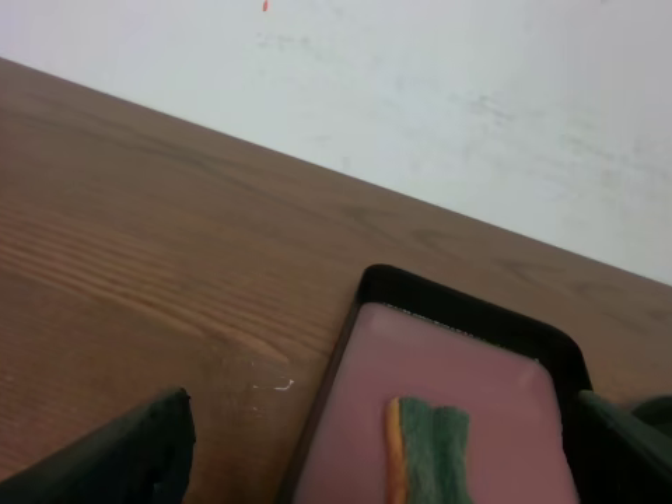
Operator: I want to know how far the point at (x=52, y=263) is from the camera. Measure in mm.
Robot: Depth: 345 mm.
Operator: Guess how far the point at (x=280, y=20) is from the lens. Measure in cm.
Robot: 53.1 cm.
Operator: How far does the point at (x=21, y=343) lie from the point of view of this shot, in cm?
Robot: It's 28.5 cm away.
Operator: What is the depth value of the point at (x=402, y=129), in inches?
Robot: It's 22.3 in away.
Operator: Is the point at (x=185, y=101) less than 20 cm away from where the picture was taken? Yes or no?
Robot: No.
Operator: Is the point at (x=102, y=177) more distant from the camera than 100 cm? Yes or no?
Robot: No.
